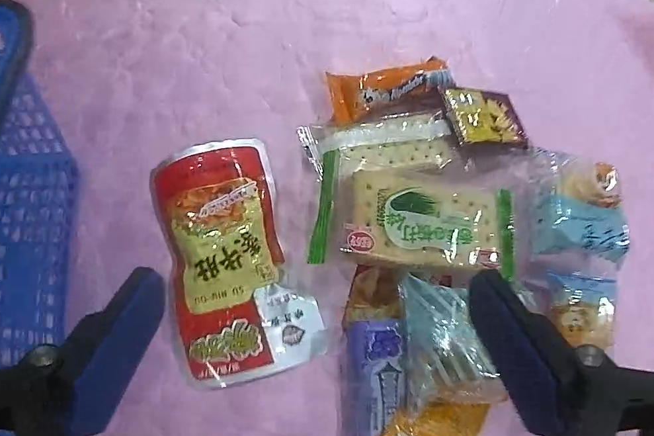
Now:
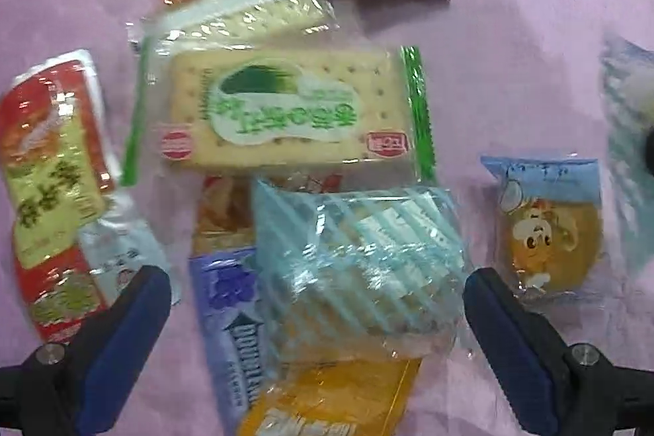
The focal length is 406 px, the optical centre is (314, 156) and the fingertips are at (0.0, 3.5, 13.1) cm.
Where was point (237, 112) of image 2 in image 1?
[401, 225]
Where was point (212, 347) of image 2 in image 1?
[365, 386]
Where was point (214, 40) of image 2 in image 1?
[379, 164]
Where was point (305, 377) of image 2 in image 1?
[424, 411]
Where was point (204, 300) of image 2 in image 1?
[363, 352]
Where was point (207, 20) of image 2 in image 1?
[371, 144]
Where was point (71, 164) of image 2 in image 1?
[254, 236]
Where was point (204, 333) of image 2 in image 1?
[358, 375]
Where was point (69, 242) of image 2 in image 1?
[245, 298]
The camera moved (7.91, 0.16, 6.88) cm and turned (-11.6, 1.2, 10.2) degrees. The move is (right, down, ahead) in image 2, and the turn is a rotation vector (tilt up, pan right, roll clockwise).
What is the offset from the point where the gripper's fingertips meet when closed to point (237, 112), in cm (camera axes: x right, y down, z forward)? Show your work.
Same point in image 1: (401, 225)
Lens distortion: small
With the camera's turn undone = (401, 225) rotated by (11.6, -1.2, -10.2) degrees = (395, 127)
Disparity in x = 395 - 237 = 158 px
Pixels from centre = 395 - 314 = 81 px
Depth = (focal length × move right - pixels from centre × move ahead) / disparity = (406 × 7.91 - 81 × 6.88) / 158 = (3211.46 - 557.28) / 158 = 2654.18 / 158 = 16.8 cm
Right of the camera = (x - centre x) × depth / focal length = (237 - 314) × 16.8 / 406 = -3.2 cm
Down from the camera = (y - centre y) × depth / focal length = (112 - 156) × 16.8 / 406 = -1.8 cm
Offset = (right, down, depth) - fingertips = (-3.2, -1.8, 16.8) - (0.0, 3.5, 13.1) = (-3.2, -5.3, 3.7) cm
Between the fingers? no
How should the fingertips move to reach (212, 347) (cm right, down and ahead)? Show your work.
Same point in image 1: (365, 386)
Lens distortion: too large to triangulate
Depth ≈ 14.0 cm
Right of the camera ≈ -3.9 cm
Down from the camera ≈ 7.3 cm
Offset = (right, down, depth) - fingertips = (-3.9, 7.3, 14.0) - (0.0, 3.5, 13.1) = (-3.9, 3.8, 0.9) cm
Between the fingers? no
